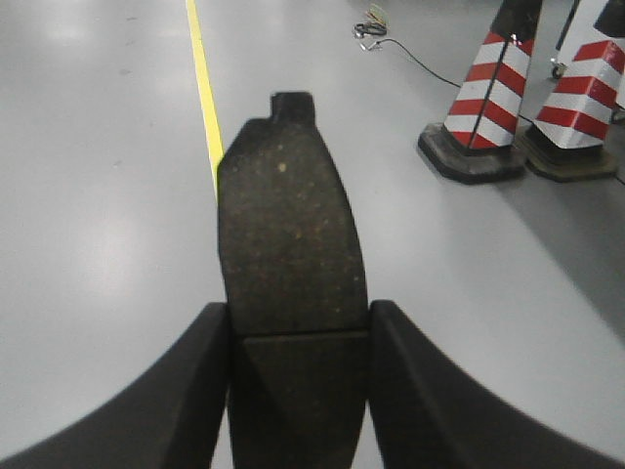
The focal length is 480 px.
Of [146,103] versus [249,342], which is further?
[146,103]

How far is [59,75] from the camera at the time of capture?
229.9cm

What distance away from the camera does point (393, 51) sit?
2.774 metres

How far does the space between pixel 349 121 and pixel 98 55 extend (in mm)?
1363

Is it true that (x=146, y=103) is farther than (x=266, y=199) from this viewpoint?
Yes

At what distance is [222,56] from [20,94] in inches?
38.56

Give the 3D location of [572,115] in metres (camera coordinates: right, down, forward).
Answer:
(1.044, -0.375, 1.851)

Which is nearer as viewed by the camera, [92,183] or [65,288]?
[65,288]

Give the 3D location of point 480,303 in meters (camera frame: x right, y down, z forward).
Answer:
(0.531, 0.264, 1.416)

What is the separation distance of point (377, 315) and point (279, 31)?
9.797ft

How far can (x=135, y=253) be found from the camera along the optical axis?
4.823 feet

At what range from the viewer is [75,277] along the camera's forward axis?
138.7 cm

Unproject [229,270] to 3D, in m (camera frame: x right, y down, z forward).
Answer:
(-0.018, 0.014, 0.122)

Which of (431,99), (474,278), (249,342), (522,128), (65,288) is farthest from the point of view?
(431,99)

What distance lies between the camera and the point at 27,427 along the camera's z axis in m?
1.061

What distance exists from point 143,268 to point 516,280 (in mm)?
1136

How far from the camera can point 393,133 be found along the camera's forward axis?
2.107 meters

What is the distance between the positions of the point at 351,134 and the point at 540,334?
3.590 feet

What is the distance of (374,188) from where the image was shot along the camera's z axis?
1.803 meters

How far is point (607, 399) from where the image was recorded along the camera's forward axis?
3.964ft

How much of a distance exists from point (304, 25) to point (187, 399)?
123.18 inches

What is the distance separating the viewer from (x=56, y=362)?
1.182 m

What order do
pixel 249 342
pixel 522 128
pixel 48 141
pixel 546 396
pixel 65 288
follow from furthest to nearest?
1. pixel 522 128
2. pixel 48 141
3. pixel 65 288
4. pixel 546 396
5. pixel 249 342
